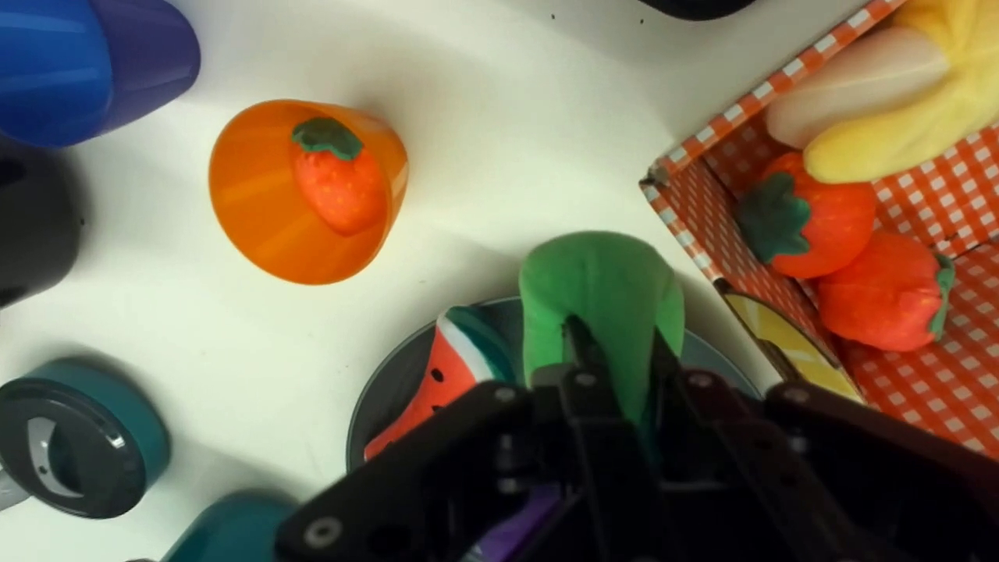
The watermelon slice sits 10.7in from the camera.
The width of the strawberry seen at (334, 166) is 2.1in.
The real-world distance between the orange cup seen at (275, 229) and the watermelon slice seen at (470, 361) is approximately 4.3in.
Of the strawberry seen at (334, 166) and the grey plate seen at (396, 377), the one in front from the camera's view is the strawberry.
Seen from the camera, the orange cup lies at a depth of 10.2in.
